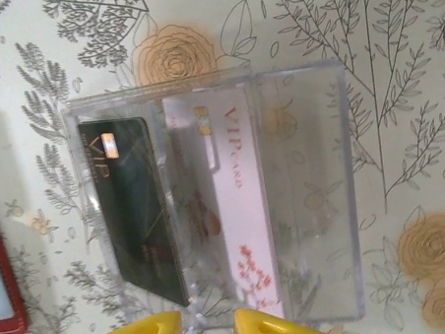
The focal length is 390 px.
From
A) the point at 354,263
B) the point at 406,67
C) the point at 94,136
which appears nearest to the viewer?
the point at 94,136

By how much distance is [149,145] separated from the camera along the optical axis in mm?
148

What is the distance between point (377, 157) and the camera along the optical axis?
205 millimetres

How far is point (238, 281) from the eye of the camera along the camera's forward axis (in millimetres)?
166

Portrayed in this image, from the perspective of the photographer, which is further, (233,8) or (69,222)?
(69,222)

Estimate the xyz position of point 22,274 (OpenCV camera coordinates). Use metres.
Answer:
(-0.113, 0.061, 0.208)

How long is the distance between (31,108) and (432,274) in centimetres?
23.8

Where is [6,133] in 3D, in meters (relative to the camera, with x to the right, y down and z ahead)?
(-0.110, -0.017, 0.189)

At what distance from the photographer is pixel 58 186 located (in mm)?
198

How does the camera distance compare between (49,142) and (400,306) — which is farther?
(400,306)

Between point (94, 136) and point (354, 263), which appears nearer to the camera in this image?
point (94, 136)

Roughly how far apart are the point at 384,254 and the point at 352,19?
0.418ft

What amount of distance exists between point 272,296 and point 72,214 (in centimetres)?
11.4

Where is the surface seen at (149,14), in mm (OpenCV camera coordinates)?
(-35, -71, 181)

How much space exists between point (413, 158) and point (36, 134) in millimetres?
196

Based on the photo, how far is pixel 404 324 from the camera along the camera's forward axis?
23.2 centimetres

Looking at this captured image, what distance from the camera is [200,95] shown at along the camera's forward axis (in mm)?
148

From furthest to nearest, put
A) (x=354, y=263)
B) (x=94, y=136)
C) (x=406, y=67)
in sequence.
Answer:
(x=354, y=263) → (x=406, y=67) → (x=94, y=136)

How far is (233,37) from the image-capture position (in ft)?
0.609

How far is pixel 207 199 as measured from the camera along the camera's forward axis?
0.536ft

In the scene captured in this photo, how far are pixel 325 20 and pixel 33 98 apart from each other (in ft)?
0.480

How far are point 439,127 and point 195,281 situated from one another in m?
0.147

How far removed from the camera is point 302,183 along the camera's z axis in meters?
0.205
